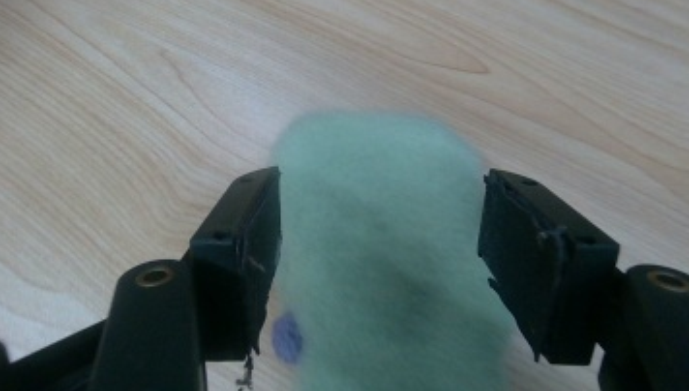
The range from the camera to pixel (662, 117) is 16.3 centimetres.
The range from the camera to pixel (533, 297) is 7.1 centimetres.
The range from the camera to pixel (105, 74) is 17.1 centimetres.
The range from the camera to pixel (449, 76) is 17.0 centimetres.
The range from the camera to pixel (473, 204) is 11.8 centimetres.
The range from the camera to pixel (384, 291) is 10.8 centimetres.
